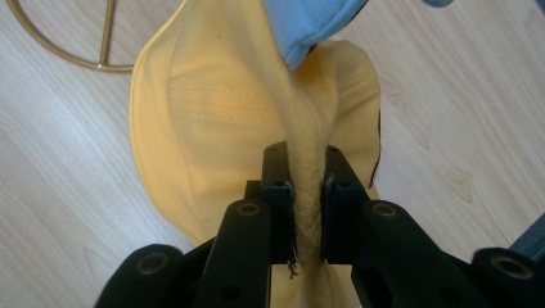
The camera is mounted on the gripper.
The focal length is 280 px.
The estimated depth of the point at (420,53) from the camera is 26.4 cm.
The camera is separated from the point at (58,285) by 20.8 cm.
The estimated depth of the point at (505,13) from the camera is 28.1 cm.
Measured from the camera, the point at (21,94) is 20.9 cm away.
